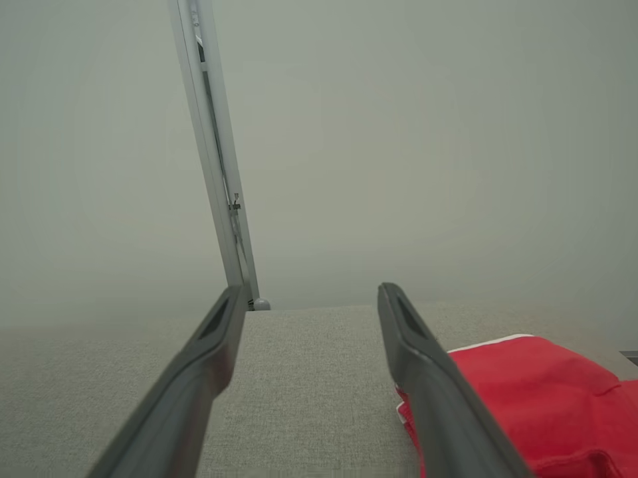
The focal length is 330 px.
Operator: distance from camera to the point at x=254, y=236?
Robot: About 75.0 centimeters.
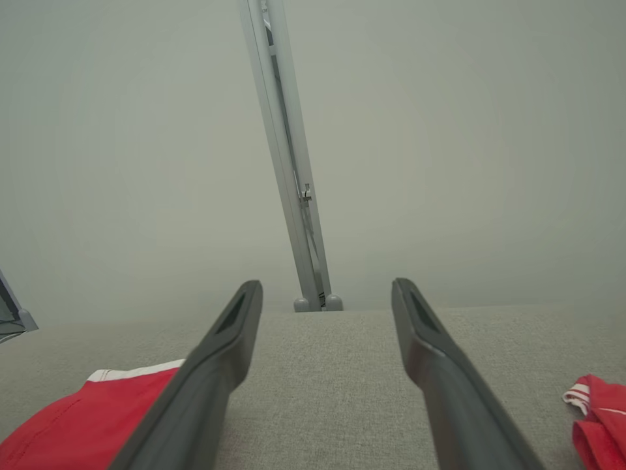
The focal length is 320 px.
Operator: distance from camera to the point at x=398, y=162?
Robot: About 61.4 centimeters.
